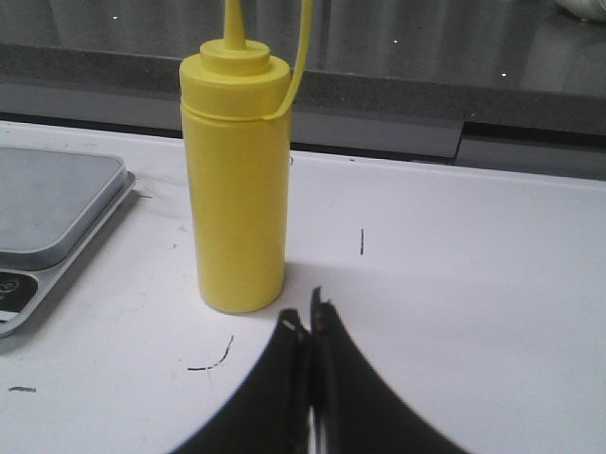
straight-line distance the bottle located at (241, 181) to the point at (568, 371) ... 9.4 in
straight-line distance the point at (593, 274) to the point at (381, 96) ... 10.1 in
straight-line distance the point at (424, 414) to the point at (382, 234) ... 7.0 in
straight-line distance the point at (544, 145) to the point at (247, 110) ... 15.9 in
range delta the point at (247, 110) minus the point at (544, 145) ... -10.8 in
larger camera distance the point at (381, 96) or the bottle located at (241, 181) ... the point at (381, 96)
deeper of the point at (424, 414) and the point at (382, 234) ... the point at (382, 234)
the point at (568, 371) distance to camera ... 11.7 in
